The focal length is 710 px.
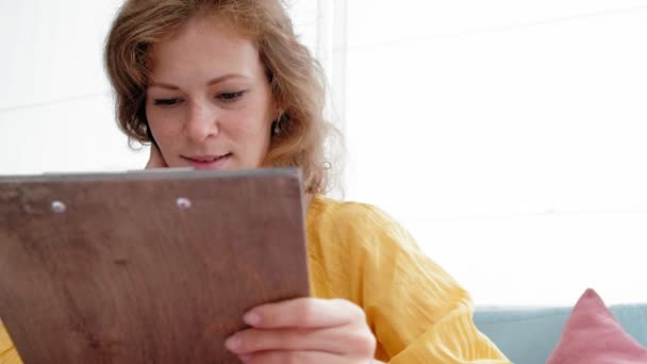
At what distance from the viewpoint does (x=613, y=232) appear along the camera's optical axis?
2100 mm

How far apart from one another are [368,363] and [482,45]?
1711 mm

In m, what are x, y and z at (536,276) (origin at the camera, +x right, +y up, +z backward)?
(0.66, -0.29, -2.20)

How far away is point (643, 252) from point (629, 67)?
0.54 m

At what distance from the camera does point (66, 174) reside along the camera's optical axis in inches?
23.5

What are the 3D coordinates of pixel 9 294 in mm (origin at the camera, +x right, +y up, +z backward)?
(-310, -111, -699)

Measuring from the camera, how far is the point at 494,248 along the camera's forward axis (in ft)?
7.47

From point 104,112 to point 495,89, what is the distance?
1840 millimetres

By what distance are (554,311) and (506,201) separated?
27.1 inches

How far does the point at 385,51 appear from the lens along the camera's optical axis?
2.45 m

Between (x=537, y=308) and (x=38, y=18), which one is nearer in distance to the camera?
(x=537, y=308)

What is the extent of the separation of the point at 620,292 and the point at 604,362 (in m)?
0.85

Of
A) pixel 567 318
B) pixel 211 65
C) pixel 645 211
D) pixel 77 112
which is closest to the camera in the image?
pixel 211 65

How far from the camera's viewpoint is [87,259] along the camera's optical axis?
2.15 ft

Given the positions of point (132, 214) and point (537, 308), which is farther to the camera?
point (537, 308)

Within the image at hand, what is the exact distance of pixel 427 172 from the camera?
2.36 m

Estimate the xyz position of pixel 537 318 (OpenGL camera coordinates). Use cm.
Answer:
(48, -31, -159)

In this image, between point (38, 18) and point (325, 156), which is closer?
point (325, 156)

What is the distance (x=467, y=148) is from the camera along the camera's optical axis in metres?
2.27

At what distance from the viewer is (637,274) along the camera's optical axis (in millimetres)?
2066

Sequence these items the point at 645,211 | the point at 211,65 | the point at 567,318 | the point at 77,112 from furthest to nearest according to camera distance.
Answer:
the point at 77,112
the point at 645,211
the point at 567,318
the point at 211,65

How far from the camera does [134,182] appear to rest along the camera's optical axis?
590 mm

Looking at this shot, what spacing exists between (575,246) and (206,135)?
135cm
